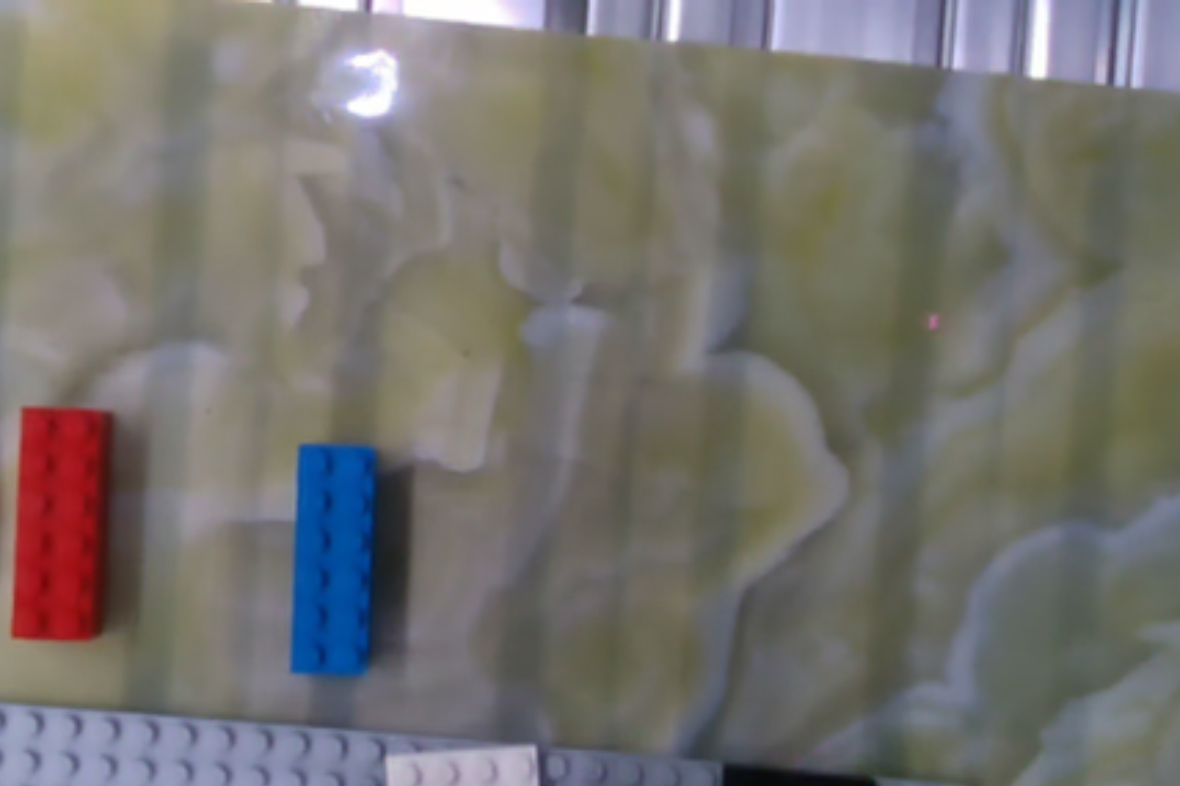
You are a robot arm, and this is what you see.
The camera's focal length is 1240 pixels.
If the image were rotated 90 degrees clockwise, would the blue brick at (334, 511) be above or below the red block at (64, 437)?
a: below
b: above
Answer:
a
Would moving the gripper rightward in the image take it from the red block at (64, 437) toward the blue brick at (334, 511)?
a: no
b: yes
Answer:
b
